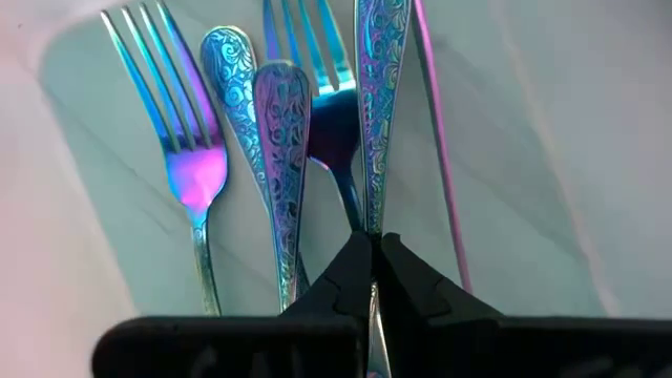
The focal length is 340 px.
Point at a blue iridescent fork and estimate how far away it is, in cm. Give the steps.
Location: (190, 134)
Endpoints: (165, 161), (223, 141)
Size in the image = sqrt((223 - 165)**2 + (161 - 141)**2) = 61 px
Real size ~ 2.4 cm
Distance from the camera = focal length * real size / size in the image = 340 * 2.4 / 61 = 13.4 cm
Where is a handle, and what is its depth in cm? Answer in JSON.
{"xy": [280, 85], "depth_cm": 10.7}
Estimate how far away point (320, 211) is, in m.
0.122
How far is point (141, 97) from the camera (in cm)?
12.9
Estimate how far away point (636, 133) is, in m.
0.108
